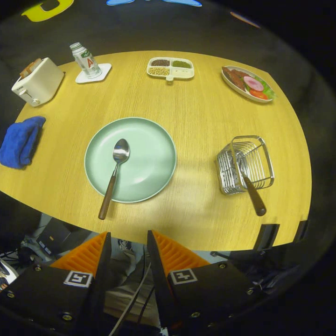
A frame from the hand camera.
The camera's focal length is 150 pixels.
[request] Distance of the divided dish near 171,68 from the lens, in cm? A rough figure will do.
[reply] Seen from the camera, the divided dish near 171,68 lies at a depth of 43 cm.
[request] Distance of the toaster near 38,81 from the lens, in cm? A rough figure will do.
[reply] Seen from the camera, the toaster near 38,81 lies at a depth of 31 cm.
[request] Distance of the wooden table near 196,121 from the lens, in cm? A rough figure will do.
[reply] Seen from the camera, the wooden table near 196,121 lies at a depth of 37 cm.
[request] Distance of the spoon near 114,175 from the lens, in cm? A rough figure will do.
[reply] Seen from the camera, the spoon near 114,175 lies at a depth of 31 cm.
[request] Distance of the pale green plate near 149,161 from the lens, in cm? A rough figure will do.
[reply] Seen from the camera, the pale green plate near 149,161 lies at a depth of 34 cm.
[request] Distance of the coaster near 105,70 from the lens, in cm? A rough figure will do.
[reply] Seen from the camera, the coaster near 105,70 lies at a depth of 45 cm.
